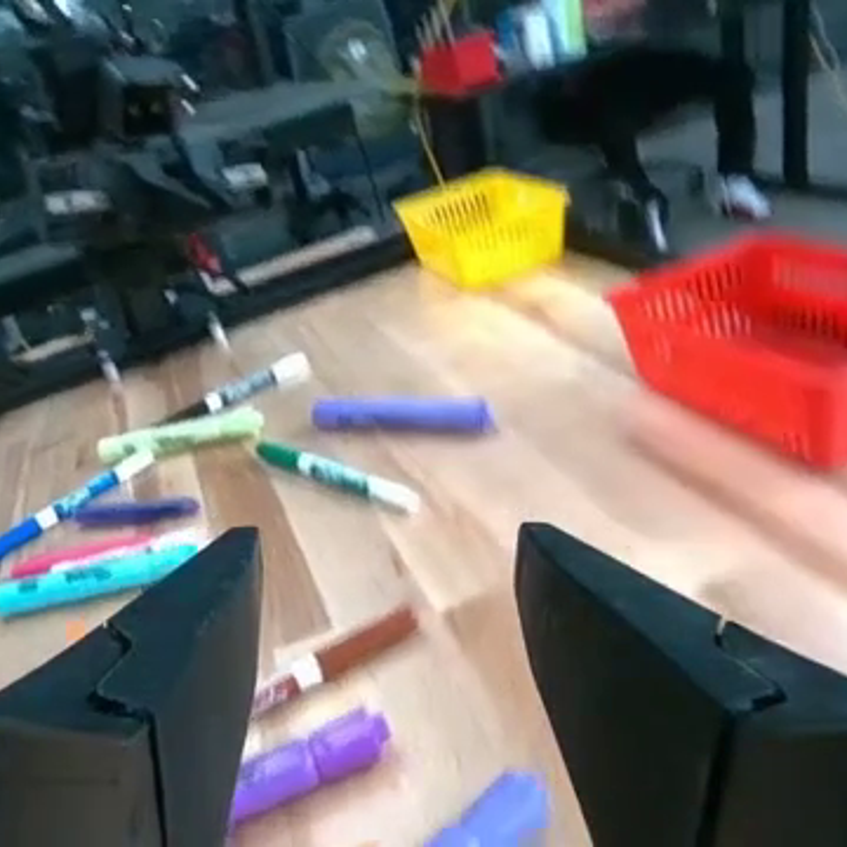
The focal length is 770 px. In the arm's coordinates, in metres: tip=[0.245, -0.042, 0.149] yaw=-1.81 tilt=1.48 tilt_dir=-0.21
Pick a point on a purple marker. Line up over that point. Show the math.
Purple marker: pixel (288, 772)
Spot straight below the gripper: below the picture
Offset right in the picture ≈ -0.072 m
Offset up in the picture ≈ 0.099 m
Picture right, in the arm's axes = (cos(yaw), sin(yaw)) = (cos(-1.81), sin(-1.81)) = (-0.237, -0.972)
Picture up, in the arm's axes = (-sin(yaw), cos(yaw)) = (0.972, -0.237)
Move = offset right × picture right + offset up × picture up = -0.072 × (-0.237, -0.972) + 0.099 × (0.972, -0.237) = (0.113, 0.047) m
Goal = tip + move = (0.245, -0.042) + (0.113, 0.047) = (0.358, 0.005) m
Length of the move = √(0.113² + 0.047²) = 0.122 m
Lined up before the move (within 0.02 m)? 0.122 ≥ 0.02, so no
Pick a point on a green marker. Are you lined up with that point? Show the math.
Green marker: pixel (302, 462)
Spot straight below the gripper: below the picture
Offset right in the picture ≈ -0.071 m
Offset up in the picture ≈ 0.321 m
Picture right, in the arm's axes = (cos(yaw), sin(yaw)) = (cos(-1.81), sin(-1.81)) = (-0.237, -0.972)
Picture up, in the arm's axes = (-sin(yaw), cos(yaw)) = (0.972, -0.237)
Move = offset right × picture right + offset up × picture up = -0.071 × (-0.237, -0.972) + 0.321 × (0.972, -0.237) = (0.329, -0.007) m
Goal = tip + move = (0.245, -0.042) + (0.329, -0.007) = (0.574, -0.049) m
Length of the move = √(0.329² + (-0.007)²) = 0.329 m
Lined up (within 0.02 m)? 0.329 ≥ 0.02, so no
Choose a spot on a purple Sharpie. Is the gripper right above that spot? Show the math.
Purple Sharpie: pixel (339, 412)
Spot straight below the gripper: below the picture
Offset right in the picture ≈ -0.045 m
Offset up in the picture ≈ 0.365 m
Picture right, in the arm's axes = (cos(yaw), sin(yaw)) = (cos(-1.81), sin(-1.81)) = (-0.237, -0.972)
Picture up, in the arm's axes = (-sin(yaw), cos(yaw)) = (0.972, -0.237)
Move = offset right × picture right + offset up × picture up = -0.045 × (-0.237, -0.972) + 0.365 × (0.972, -0.237) = (0.365, -0.043) m
Goal = tip + move = (0.245, -0.042) + (0.365, -0.043) = (0.610, -0.085) m
Length of the move = √(0.365² + (-0.043)²) = 0.368 m
Lined up (within 0.02 m)? 0.368 ≥ 0.02, so no
